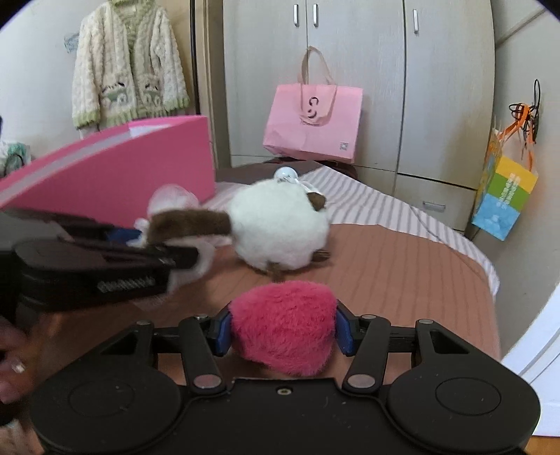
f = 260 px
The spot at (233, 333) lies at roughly 0.111 m from the camera.
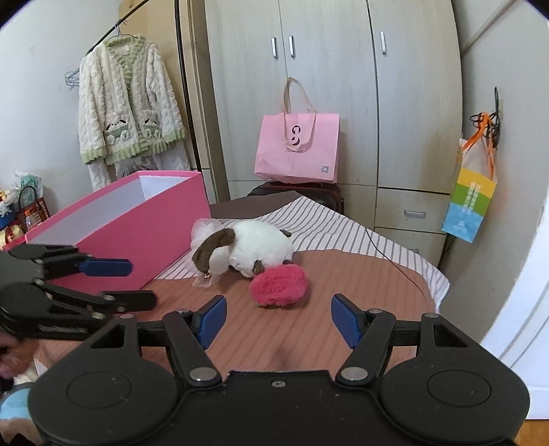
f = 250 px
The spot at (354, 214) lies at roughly 1.086 m from the camera.
